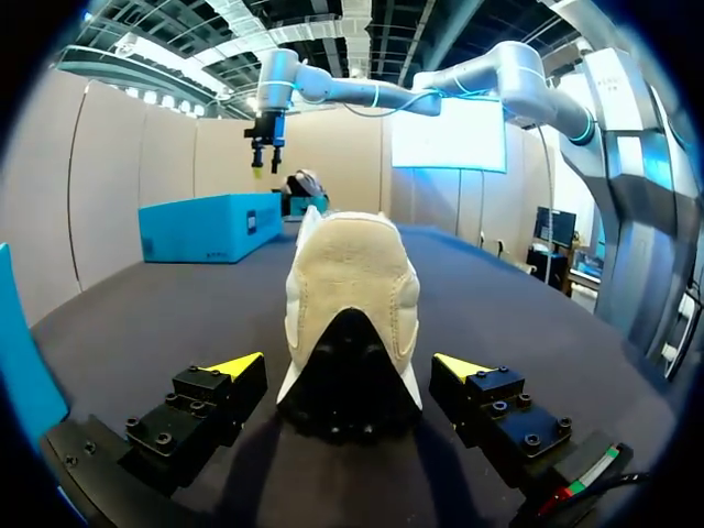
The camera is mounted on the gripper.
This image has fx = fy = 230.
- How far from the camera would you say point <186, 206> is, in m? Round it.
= 0.39
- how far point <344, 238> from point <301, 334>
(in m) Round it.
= 0.05
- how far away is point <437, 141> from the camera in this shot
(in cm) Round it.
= 165
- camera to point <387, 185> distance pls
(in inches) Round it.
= 90
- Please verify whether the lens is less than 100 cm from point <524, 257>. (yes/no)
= no
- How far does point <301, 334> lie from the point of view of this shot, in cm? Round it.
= 10
